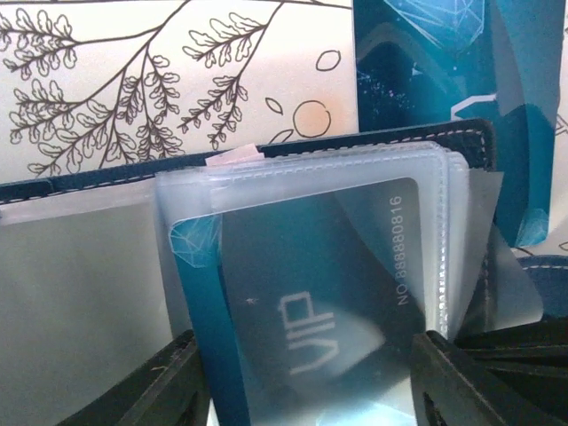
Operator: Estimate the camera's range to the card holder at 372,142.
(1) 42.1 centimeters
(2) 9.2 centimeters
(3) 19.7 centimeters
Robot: 2
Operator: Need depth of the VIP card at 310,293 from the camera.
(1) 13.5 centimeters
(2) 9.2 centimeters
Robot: 2
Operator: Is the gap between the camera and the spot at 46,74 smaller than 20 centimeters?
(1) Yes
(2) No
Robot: 1
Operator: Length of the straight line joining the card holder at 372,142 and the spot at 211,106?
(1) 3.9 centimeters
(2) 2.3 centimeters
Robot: 1
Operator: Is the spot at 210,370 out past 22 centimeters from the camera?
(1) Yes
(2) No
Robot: 2
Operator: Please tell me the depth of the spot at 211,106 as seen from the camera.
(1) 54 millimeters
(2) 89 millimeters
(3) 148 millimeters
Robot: 2
